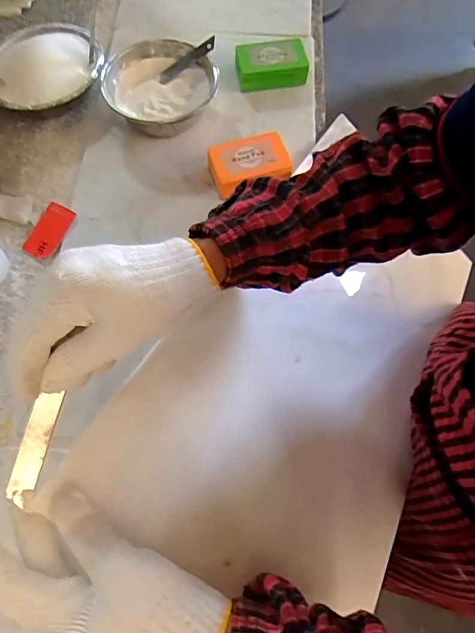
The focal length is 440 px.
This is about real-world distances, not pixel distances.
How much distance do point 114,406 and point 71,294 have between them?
0.376 feet

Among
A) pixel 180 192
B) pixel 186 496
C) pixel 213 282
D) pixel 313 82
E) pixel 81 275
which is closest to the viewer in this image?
pixel 81 275

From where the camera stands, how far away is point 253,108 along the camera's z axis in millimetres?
615

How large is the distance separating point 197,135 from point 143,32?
9.80 inches

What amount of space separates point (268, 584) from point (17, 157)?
58.9 cm

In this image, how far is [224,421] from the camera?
38.6 cm

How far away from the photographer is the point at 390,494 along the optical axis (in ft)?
1.465

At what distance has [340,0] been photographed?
6.224 feet

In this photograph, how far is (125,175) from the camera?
1.830 ft

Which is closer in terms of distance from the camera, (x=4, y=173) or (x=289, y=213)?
(x=289, y=213)

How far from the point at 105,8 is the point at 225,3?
0.201 meters

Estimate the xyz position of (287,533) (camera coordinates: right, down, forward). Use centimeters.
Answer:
(4.2, 19.0, 38.4)

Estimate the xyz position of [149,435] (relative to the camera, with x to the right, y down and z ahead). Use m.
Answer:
(-0.070, 0.094, 0.341)

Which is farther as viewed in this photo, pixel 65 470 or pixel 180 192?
pixel 180 192

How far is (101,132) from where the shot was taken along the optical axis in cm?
59.6

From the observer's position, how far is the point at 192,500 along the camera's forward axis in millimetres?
345

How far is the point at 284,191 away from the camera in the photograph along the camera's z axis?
313 mm

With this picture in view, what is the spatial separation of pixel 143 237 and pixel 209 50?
274mm

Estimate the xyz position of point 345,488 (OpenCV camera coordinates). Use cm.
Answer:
(10.5, 16.9, 43.6)

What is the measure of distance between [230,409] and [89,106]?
493 mm

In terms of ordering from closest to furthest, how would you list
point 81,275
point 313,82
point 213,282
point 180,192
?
point 81,275 → point 213,282 → point 180,192 → point 313,82

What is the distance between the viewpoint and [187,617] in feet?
0.827

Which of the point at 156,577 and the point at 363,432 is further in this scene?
the point at 363,432
